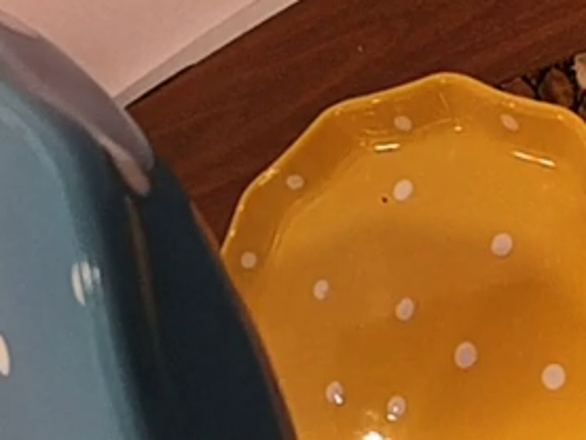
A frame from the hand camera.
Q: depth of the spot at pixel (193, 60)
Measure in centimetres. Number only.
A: 45.1
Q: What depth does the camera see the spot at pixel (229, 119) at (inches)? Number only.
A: 16.0
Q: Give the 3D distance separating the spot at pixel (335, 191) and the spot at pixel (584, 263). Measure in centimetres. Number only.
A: 10.9
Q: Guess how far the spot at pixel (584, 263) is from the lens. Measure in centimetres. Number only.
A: 20.6
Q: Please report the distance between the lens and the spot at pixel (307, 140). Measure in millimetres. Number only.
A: 282
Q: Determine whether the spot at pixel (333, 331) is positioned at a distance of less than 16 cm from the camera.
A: no
